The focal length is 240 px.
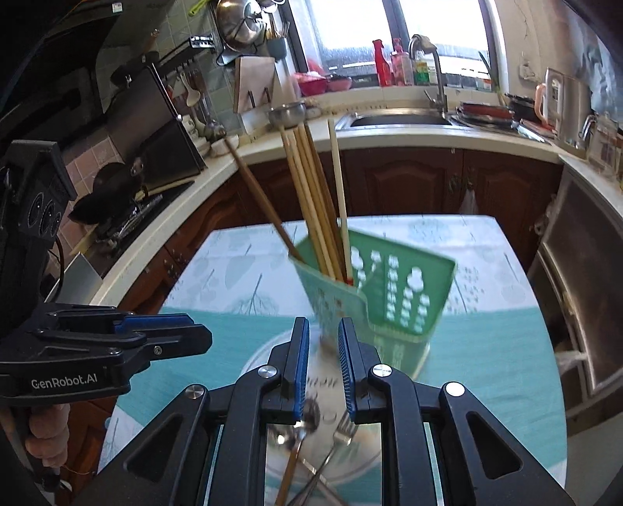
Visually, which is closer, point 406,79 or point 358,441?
point 358,441

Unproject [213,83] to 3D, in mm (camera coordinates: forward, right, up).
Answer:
(685, -419, 739)

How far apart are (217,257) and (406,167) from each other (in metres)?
0.58

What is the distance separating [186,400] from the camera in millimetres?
61

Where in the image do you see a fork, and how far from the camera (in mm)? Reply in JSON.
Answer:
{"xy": [343, 426], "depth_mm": 219}

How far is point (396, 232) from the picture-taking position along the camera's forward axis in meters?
0.43

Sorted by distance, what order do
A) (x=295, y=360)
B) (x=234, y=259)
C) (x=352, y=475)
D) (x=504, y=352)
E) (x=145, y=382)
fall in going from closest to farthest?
1. (x=295, y=360)
2. (x=352, y=475)
3. (x=504, y=352)
4. (x=145, y=382)
5. (x=234, y=259)

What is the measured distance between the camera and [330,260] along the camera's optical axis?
0.21m

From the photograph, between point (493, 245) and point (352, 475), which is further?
point (493, 245)

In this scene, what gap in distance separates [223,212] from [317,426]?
69.4 cm

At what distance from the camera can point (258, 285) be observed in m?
0.41

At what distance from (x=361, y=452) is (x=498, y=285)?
1.008ft

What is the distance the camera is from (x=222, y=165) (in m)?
0.71

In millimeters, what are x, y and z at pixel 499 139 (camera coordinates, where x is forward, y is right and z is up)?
(492, 537, 383)

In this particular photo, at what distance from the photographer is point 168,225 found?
50.4 cm

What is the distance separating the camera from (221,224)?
28.80 inches

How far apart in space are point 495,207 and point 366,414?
846 millimetres

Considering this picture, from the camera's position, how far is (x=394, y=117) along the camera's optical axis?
2.669ft
